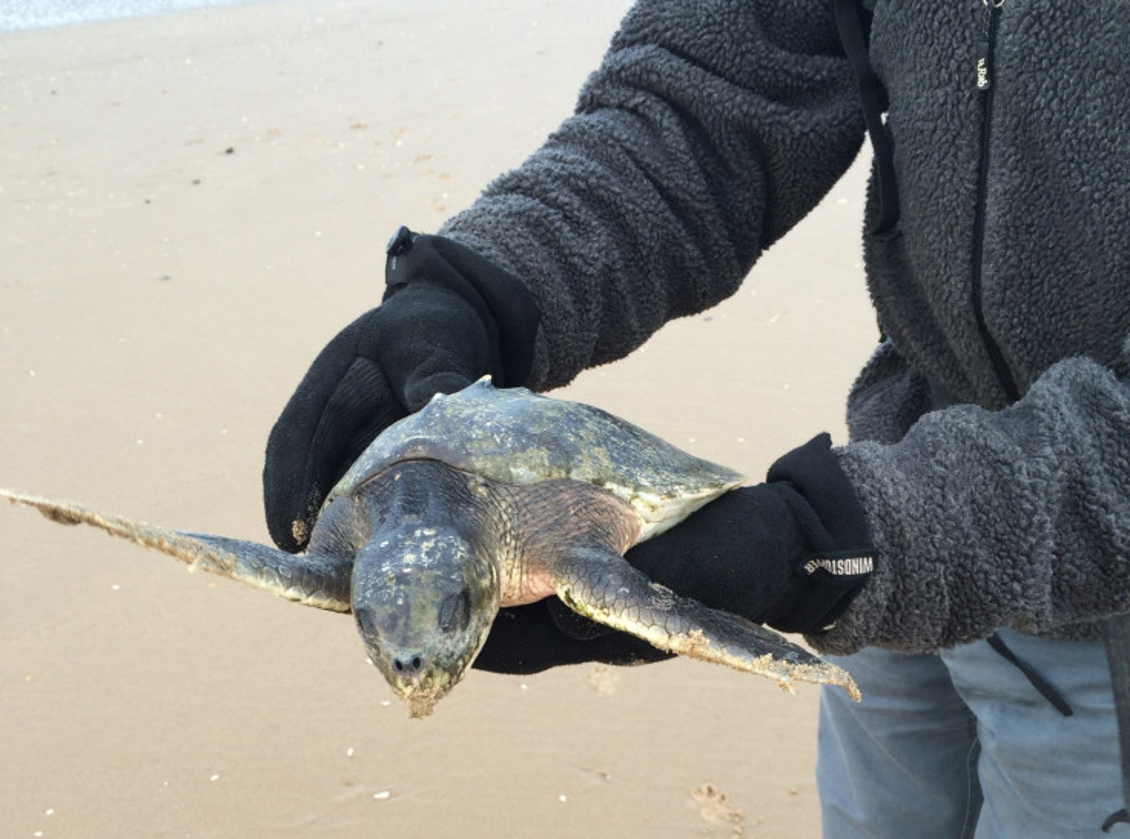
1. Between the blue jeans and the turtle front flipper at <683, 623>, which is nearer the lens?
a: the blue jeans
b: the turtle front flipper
b: the turtle front flipper
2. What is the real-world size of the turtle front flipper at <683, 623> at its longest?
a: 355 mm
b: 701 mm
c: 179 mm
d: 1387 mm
c: 179 mm
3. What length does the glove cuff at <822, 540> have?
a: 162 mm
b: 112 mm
b: 112 mm
